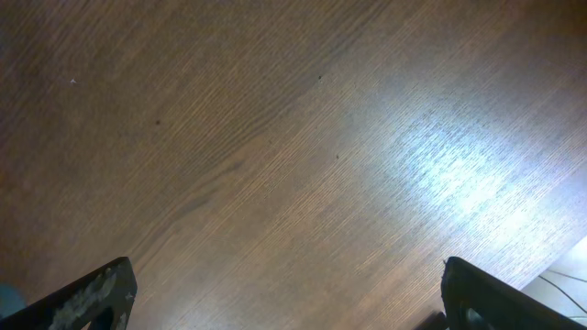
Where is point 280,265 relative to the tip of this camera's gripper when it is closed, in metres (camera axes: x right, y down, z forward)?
(-0.012, 0.079, 0.240)

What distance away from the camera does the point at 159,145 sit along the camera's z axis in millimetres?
284

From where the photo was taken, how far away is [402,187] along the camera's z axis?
1.064ft

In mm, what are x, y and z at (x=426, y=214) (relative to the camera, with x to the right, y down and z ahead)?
(155, 58, 337)

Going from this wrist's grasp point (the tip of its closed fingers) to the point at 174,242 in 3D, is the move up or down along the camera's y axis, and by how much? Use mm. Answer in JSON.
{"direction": "down", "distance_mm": 48}

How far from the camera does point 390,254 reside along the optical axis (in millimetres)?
346

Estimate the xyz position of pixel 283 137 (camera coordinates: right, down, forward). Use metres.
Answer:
(-0.007, -0.027, 0.295)

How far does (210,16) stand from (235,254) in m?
0.237

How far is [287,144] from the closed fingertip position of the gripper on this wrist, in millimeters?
210

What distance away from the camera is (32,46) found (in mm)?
250

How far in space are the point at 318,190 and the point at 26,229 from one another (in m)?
0.295

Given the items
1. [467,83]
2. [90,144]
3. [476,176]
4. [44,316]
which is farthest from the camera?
[476,176]

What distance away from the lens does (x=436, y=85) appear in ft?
0.974

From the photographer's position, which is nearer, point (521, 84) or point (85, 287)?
point (85, 287)

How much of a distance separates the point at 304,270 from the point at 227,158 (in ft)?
0.514

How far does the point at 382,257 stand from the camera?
0.346 metres

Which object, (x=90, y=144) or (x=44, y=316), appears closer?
(x=44, y=316)

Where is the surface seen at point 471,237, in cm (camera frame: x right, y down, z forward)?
(21.6, 8.8, 35.3)

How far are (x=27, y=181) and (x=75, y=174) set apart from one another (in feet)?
0.146

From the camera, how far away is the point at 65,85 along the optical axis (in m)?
0.261

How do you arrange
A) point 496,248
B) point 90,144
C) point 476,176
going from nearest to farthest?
point 90,144
point 476,176
point 496,248

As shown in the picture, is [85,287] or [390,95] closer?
[85,287]

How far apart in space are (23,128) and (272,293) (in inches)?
11.69

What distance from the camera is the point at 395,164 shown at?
31.6 cm

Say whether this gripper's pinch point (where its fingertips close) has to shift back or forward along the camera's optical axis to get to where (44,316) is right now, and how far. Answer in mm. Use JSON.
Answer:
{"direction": "back", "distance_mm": 33}

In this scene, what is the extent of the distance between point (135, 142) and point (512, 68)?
1.253 ft

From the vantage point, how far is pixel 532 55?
29.9cm
